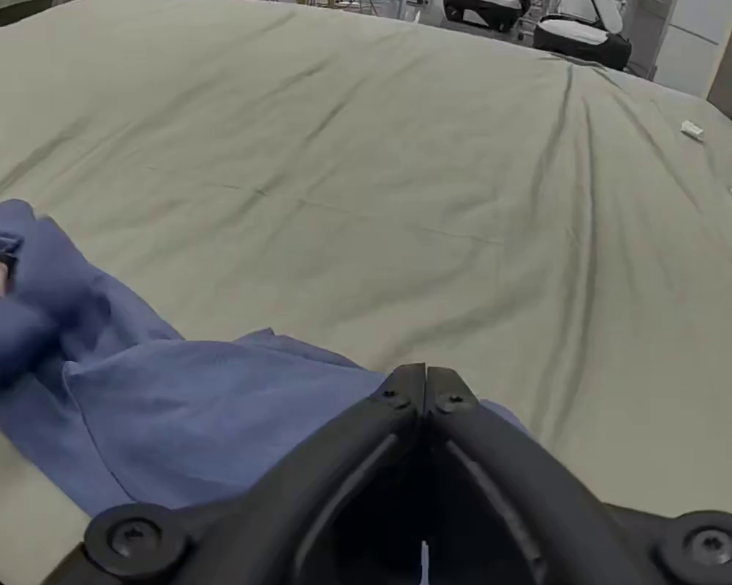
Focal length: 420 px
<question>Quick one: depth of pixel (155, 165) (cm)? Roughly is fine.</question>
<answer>Around 36 cm.</answer>
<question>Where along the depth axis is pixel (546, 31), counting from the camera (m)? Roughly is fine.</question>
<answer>2.22 m or so.</answer>
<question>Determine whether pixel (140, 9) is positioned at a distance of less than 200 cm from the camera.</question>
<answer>Yep.</answer>
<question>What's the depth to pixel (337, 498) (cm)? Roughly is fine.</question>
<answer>That's 7 cm.</answer>
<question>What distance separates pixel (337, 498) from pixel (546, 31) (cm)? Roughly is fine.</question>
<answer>It's about 304 cm.</answer>
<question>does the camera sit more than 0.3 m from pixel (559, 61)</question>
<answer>Yep.</answer>
